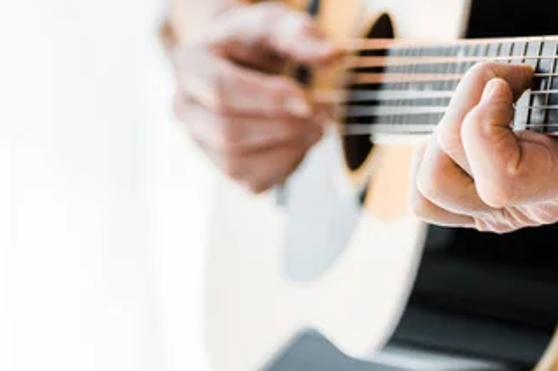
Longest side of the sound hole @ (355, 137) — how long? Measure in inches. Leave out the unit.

4.4

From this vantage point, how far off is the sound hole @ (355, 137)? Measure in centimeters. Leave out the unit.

134.4

